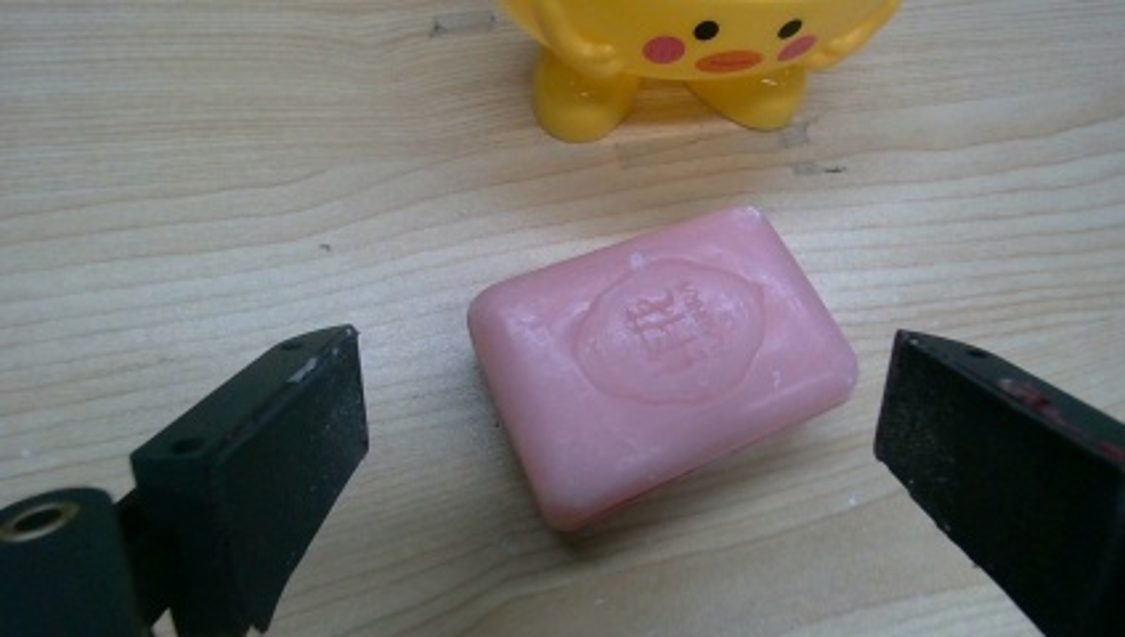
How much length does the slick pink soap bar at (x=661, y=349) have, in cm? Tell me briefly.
The longest side of the slick pink soap bar at (x=661, y=349) is approximately 7.4 cm.
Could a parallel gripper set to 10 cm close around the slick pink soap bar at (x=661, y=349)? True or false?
true
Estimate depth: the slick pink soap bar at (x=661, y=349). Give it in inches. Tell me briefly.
The depth of the slick pink soap bar at (x=661, y=349) is 4.7 in.
